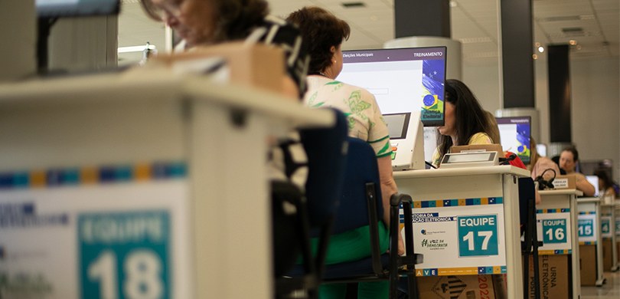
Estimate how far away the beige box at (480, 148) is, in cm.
364.3
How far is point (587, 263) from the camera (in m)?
7.559
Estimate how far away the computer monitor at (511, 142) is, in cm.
649.2
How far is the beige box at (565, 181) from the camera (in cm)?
553.1
